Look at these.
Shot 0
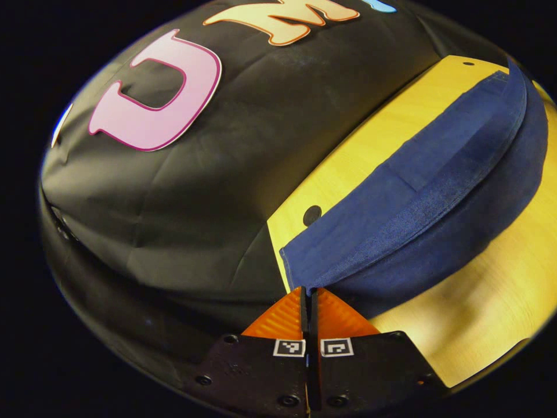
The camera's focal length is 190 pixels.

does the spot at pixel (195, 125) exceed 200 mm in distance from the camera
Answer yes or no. Yes.
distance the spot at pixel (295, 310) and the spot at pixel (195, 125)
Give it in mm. I'd say 433 mm.
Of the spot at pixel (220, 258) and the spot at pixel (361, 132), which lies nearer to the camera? The spot at pixel (361, 132) is the nearer one.
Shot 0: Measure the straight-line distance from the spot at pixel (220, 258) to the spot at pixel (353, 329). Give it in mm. Just about 603 mm.
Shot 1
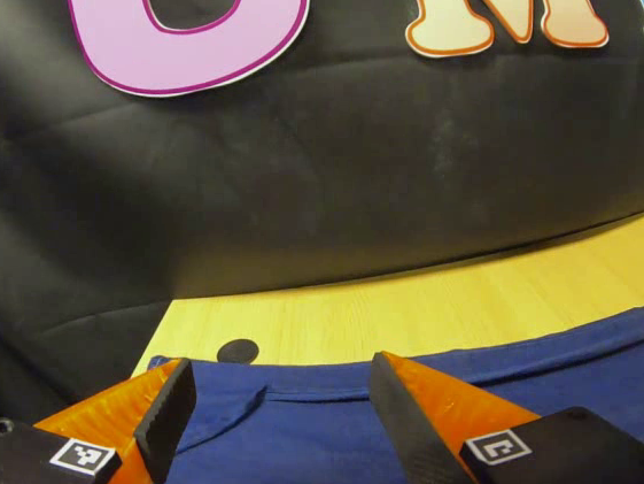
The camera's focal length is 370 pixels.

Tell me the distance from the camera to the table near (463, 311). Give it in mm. That's 458 mm.
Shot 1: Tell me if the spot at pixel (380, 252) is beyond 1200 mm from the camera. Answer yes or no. No.
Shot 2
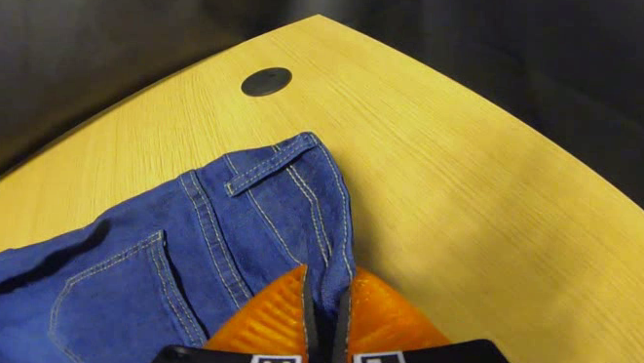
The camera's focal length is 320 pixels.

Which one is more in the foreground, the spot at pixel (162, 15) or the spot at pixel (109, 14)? The spot at pixel (109, 14) is nearer the lens.
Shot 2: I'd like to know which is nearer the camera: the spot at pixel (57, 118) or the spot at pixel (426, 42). The spot at pixel (57, 118), by the look of it.
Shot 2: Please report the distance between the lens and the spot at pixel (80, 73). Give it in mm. Roughly 269 mm from the viewpoint.
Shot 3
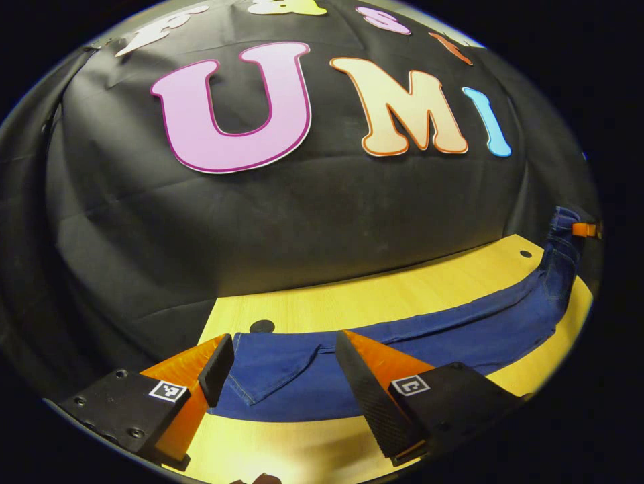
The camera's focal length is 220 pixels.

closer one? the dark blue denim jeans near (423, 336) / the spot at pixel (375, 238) The dark blue denim jeans near (423, 336) are closer to the camera.
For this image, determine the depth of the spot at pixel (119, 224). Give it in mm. Maybe 329 mm.
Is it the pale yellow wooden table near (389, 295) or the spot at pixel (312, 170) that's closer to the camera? It looks like the spot at pixel (312, 170) is nearer.
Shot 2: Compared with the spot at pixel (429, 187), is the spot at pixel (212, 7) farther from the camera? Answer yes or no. Yes.
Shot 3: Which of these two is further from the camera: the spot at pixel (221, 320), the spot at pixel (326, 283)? The spot at pixel (326, 283) is deeper.
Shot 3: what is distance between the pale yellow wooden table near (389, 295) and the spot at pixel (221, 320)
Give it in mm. The distance is about 416 mm.
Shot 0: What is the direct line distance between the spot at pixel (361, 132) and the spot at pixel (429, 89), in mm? It's about 283 mm.
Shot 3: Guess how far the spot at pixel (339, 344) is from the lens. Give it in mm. That's 144 mm.
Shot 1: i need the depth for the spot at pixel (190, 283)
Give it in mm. It's roughly 524 mm from the lens.
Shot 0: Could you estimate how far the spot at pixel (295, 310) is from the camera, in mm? Maybe 96 mm.
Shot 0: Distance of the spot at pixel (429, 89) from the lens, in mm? The camera is 285 mm from the spot at pixel (429, 89).
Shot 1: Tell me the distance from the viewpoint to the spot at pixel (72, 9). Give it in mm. Estimated at 270 mm.
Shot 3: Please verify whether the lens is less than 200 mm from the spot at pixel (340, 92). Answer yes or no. No.
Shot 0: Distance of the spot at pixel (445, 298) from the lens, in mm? Estimated at 127 mm.
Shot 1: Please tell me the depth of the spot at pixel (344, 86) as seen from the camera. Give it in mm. Looks like 366 mm.
